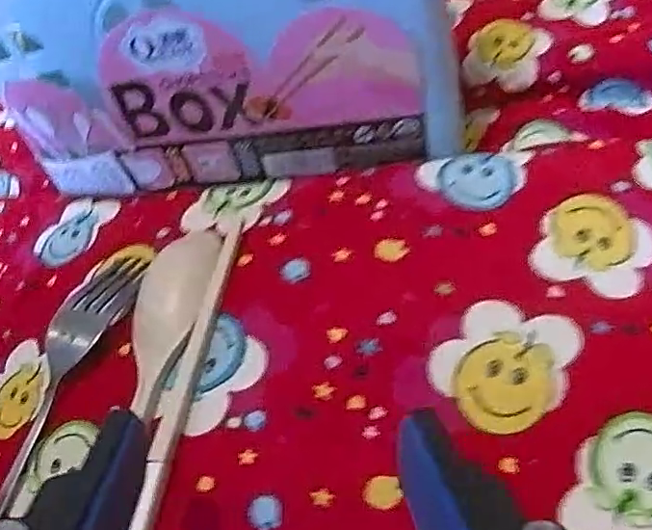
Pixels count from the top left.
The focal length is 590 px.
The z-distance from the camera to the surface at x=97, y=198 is 9.6 in.
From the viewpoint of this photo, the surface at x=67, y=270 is 8.5 in away.
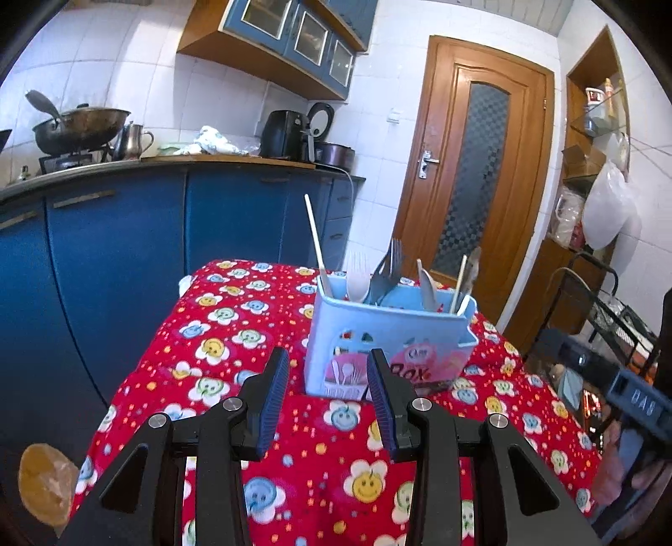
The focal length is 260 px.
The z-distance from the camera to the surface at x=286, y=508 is 5.4 in.
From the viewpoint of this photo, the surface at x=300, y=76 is 40.5 in away.
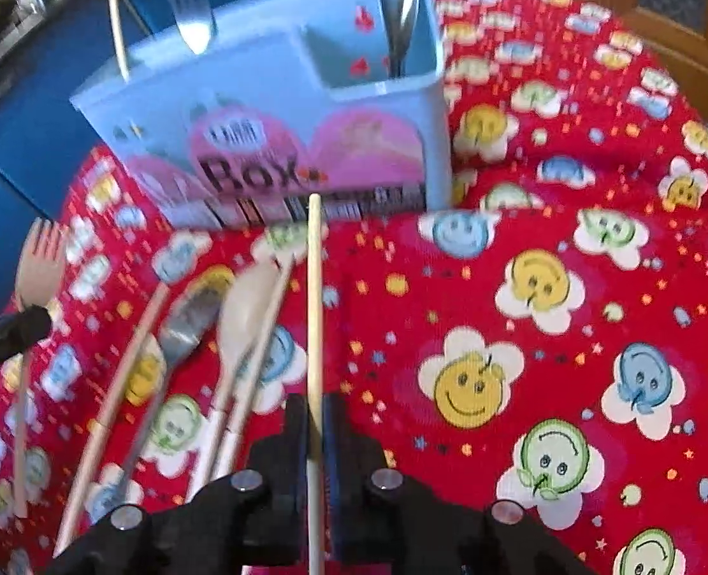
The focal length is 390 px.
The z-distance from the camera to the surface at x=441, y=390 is 5.6 in.
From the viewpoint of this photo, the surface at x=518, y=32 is 10.5 in away.
